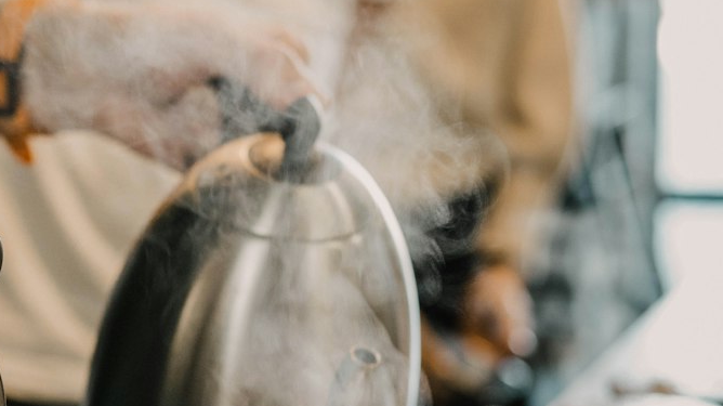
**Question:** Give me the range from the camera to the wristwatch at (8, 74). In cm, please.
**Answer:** 118.3 cm.

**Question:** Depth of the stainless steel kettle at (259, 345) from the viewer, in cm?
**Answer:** 101.2 cm.

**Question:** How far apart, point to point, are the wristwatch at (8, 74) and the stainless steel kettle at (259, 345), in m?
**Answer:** 0.255 m.

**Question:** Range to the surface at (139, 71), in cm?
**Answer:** 110.6 cm.

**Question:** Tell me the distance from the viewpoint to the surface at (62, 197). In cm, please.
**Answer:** 156.4 cm.

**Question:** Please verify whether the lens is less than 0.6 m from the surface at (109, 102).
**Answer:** No.

